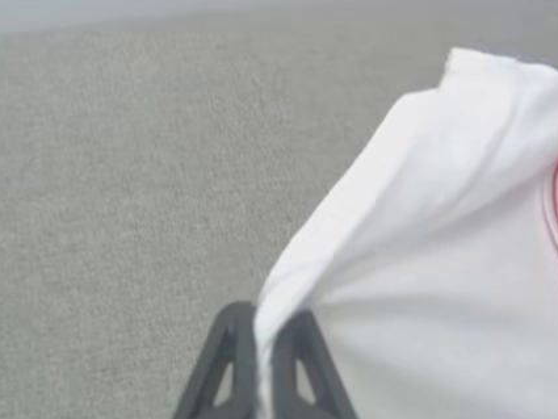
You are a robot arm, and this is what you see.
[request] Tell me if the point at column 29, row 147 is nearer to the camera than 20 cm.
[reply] no
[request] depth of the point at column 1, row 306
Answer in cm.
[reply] 28.1 cm
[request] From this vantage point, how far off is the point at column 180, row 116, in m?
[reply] 0.376 m
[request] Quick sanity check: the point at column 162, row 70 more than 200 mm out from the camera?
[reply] yes
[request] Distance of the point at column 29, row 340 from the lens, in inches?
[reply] 10.6 in
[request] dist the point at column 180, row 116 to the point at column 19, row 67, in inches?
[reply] 4.7 in
